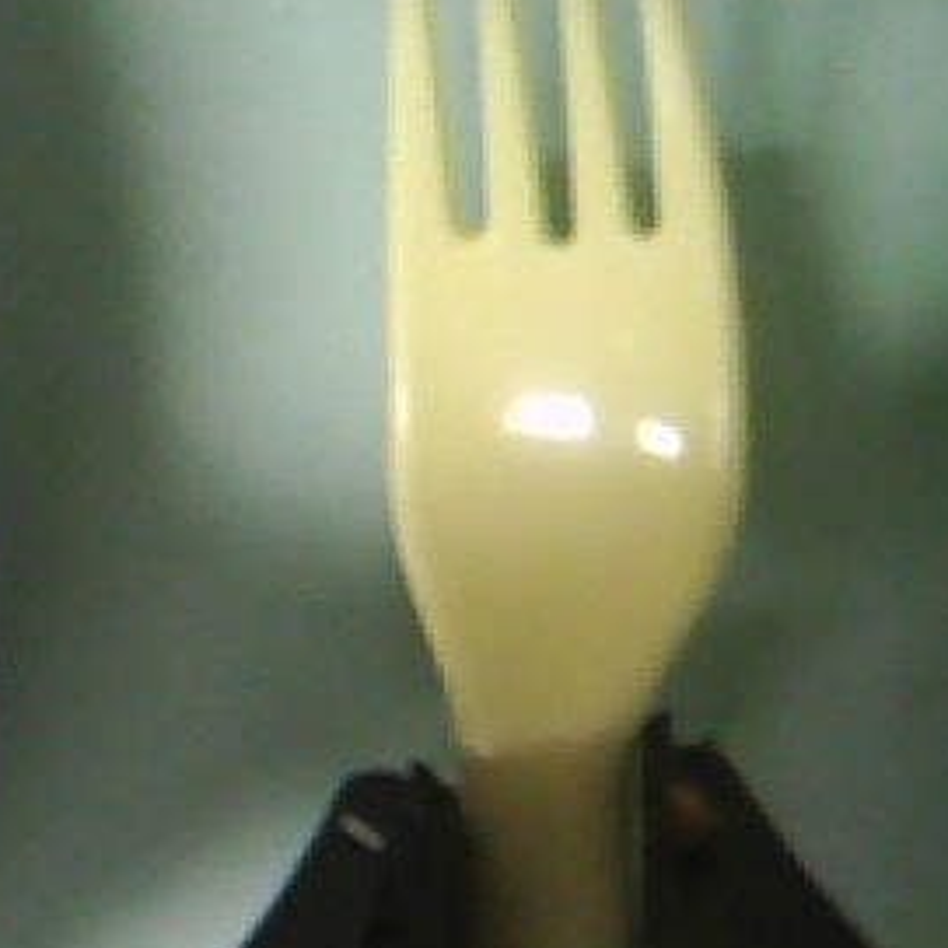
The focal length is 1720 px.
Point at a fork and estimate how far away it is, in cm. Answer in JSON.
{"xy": [564, 348], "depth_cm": 11.4}
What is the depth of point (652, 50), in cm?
11.5
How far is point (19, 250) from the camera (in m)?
0.140
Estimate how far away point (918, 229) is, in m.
0.132
